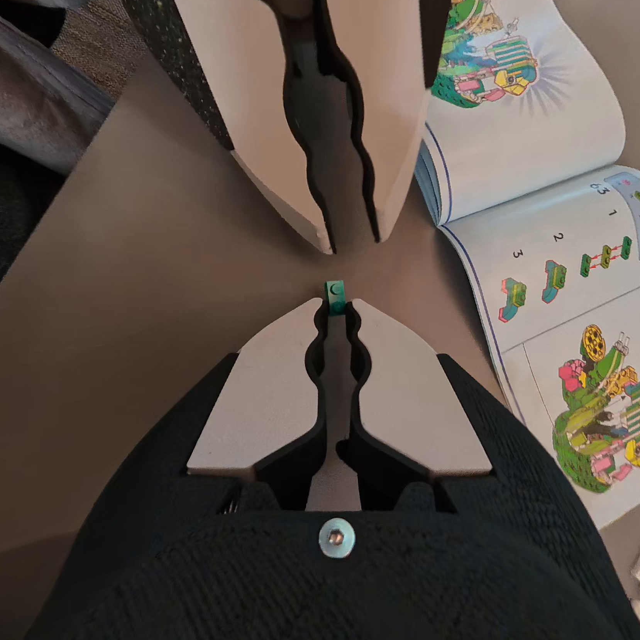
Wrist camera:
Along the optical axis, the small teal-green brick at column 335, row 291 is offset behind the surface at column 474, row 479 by 8 cm.
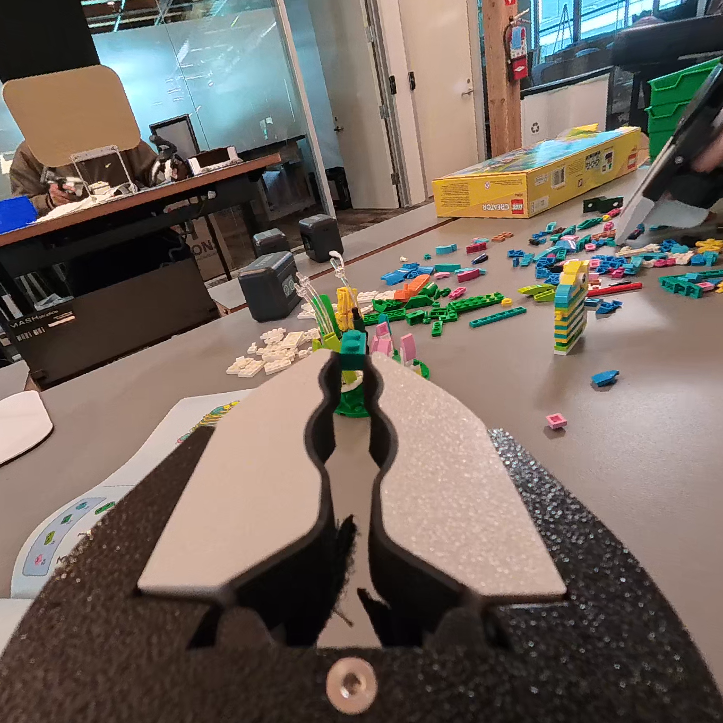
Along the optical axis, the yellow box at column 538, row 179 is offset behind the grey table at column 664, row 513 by 44 cm.
